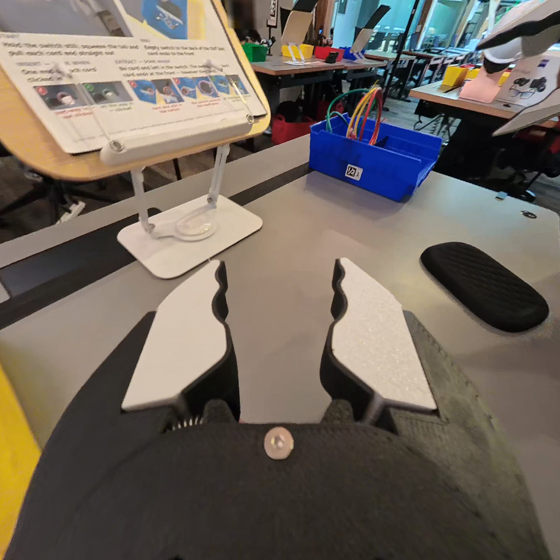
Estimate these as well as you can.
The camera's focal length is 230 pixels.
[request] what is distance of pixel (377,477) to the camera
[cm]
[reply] about 4.4 cm
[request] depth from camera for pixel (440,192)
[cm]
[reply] about 62.9 cm
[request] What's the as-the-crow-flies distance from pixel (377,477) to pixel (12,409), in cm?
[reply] about 32.5 cm
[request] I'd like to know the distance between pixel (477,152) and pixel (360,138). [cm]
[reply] about 229.5 cm
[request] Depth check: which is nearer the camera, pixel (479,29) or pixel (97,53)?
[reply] pixel (97,53)
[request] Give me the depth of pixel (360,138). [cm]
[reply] about 58.6 cm
